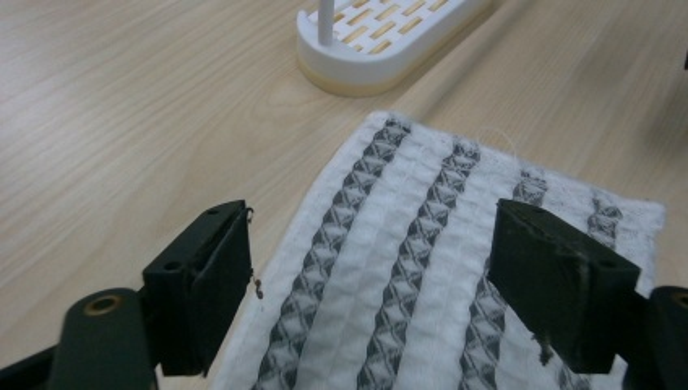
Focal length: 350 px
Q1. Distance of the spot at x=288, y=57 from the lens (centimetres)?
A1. approx. 21.1 centimetres

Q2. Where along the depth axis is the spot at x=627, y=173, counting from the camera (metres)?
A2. approx. 0.177 metres

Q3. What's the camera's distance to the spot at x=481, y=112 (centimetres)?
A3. approx. 19.4 centimetres

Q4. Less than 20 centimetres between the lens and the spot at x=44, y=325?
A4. yes

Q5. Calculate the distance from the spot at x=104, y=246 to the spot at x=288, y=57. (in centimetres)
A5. approx. 13.9 centimetres

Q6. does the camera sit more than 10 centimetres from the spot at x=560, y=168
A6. yes

